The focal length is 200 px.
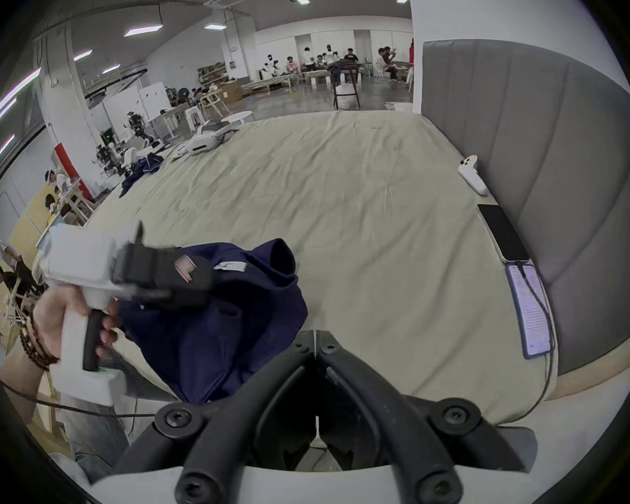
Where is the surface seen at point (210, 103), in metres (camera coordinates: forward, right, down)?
(3.551, -2.545, -3.567)

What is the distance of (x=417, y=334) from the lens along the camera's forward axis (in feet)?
0.719

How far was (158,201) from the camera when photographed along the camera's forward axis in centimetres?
53.8

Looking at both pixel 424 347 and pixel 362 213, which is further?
pixel 362 213

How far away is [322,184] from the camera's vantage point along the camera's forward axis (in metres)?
0.433

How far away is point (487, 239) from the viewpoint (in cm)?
28.1

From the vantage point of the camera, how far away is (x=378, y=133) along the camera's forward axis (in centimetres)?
59.6

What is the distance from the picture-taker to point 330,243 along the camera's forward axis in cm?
32.8

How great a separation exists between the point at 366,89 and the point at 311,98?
143.8cm

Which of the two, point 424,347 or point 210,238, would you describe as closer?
point 424,347

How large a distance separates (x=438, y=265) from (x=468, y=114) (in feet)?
1.597

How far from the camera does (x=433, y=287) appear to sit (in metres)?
0.253

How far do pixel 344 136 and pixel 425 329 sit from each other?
0.620 m

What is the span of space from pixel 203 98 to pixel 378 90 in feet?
13.982

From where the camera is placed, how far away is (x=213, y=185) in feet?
1.690

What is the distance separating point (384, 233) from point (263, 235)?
0.703 feet

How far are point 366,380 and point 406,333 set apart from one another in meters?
0.194

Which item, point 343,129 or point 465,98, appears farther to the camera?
point 343,129

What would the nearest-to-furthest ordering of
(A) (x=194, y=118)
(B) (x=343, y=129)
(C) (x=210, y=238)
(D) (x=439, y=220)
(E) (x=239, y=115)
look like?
(D) (x=439, y=220) → (C) (x=210, y=238) → (B) (x=343, y=129) → (E) (x=239, y=115) → (A) (x=194, y=118)

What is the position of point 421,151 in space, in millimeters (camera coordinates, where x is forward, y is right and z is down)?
(490, 311, -292)

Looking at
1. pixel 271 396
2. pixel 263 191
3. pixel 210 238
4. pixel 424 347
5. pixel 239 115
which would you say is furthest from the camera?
pixel 239 115

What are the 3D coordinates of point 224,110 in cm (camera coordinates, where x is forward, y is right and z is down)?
(400.6, -233.4, -361.4)

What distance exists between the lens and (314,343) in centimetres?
9.1
